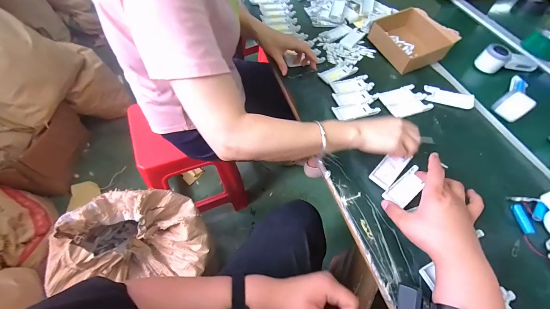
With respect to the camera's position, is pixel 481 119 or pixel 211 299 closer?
pixel 211 299

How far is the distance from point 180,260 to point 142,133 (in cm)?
44.0

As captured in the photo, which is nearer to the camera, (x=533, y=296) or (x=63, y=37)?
(x=533, y=296)

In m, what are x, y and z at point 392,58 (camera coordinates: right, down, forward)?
(0.311, -0.254, 0.647)

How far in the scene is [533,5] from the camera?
0.85 metres

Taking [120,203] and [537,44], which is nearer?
[120,203]

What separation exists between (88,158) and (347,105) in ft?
4.15

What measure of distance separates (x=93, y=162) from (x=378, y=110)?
131.3cm

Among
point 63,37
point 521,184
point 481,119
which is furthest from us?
point 63,37

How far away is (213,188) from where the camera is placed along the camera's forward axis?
1167mm

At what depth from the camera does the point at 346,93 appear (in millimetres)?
579

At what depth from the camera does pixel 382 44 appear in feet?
2.16

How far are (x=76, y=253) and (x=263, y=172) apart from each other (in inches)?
31.10

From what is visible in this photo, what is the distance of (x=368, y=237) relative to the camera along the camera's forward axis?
398 mm

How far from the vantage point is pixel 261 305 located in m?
0.36

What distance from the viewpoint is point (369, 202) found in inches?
17.07

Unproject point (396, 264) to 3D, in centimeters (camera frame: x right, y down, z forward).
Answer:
(19.0, 17.1, 38.0)

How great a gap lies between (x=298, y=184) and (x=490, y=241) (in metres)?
0.79

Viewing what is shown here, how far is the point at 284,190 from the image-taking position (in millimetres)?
1179

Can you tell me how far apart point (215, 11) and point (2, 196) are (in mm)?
1076

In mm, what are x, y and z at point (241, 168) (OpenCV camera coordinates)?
(-162, 70, 1188)

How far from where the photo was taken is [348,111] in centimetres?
54.2

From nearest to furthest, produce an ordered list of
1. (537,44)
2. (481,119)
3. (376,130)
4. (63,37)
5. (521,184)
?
(376,130)
(521,184)
(481,119)
(537,44)
(63,37)
